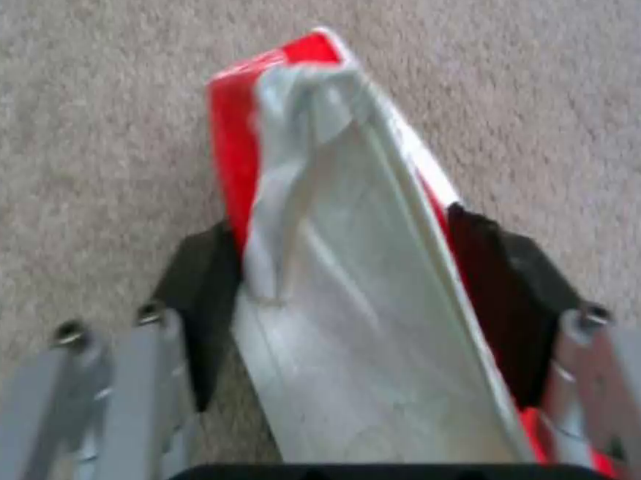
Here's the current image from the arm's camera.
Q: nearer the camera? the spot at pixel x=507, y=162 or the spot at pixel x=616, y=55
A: spot at pixel x=507, y=162
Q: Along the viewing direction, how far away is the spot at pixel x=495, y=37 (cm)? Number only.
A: 16.6
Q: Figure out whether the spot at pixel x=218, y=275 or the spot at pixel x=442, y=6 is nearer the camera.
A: spot at pixel x=218, y=275
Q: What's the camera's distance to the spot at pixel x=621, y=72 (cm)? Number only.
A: 17.7
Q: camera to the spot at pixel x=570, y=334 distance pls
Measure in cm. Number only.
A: 8.4
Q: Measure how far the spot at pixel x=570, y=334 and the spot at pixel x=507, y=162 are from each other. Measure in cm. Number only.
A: 8.5
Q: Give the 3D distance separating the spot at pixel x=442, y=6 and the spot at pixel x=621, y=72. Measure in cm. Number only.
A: 9.7
